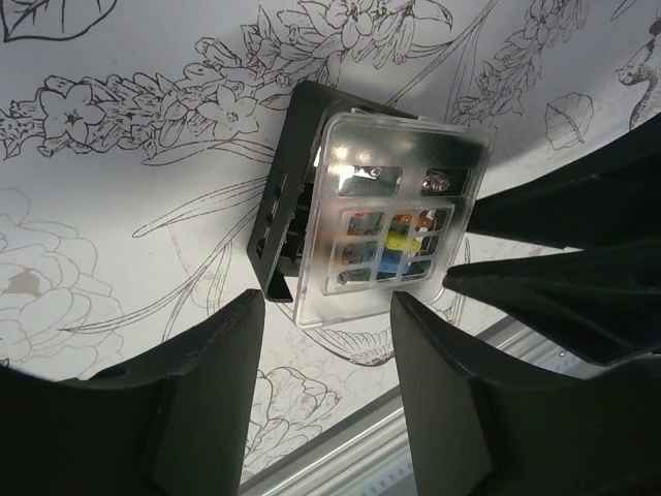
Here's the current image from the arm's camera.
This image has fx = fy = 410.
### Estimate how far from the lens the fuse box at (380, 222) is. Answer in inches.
6.4 inches.

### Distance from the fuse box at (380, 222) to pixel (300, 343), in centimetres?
11.6 centimetres.

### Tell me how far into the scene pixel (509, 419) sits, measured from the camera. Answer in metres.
0.050 metres.

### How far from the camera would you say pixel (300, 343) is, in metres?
0.247 metres.

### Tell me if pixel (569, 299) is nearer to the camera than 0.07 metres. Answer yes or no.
No.

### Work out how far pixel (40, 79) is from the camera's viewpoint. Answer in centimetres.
12.8 centimetres.

